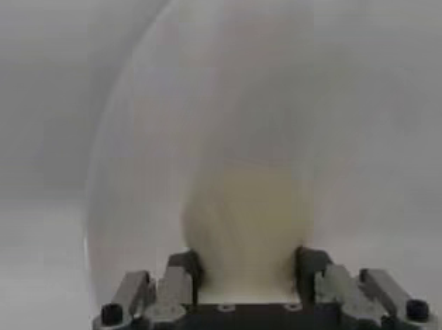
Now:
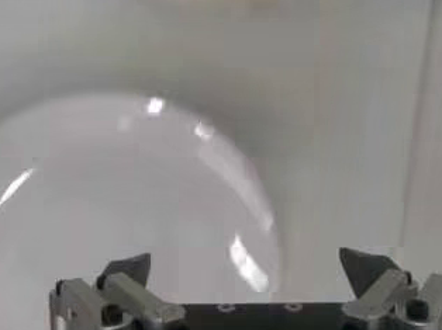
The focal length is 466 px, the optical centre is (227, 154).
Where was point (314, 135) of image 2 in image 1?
out of view
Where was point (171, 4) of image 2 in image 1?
out of view
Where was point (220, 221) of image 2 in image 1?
out of view
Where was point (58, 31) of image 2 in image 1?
out of view
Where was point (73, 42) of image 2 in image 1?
out of view
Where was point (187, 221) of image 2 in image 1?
out of view
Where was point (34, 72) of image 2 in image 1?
out of view
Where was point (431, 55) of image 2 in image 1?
out of view
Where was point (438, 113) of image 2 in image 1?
out of view
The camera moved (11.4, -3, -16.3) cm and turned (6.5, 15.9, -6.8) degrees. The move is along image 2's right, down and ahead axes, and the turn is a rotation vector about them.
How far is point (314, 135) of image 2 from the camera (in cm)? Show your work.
In image 1: out of view, so can't triangulate
Estimated depth ≈ 49.1 cm
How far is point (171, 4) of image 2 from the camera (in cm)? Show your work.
In image 1: out of view, so can't triangulate
Estimated depth ≈ 44.8 cm
